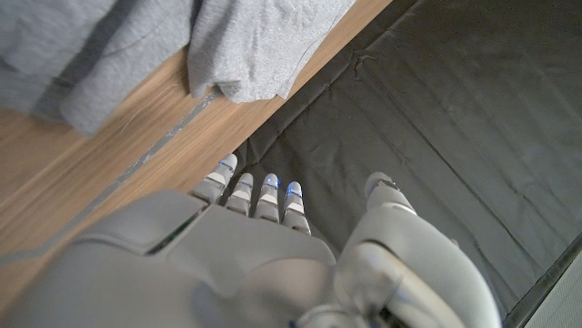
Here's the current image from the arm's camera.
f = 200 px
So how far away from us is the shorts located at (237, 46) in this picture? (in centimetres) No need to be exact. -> I'd estimate 18 cm.
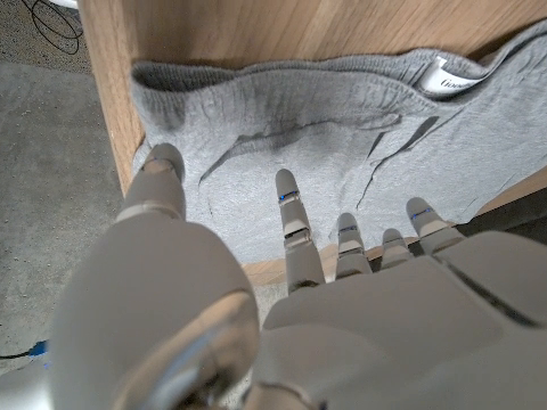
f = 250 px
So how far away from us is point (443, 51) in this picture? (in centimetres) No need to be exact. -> I'd estimate 17 cm.
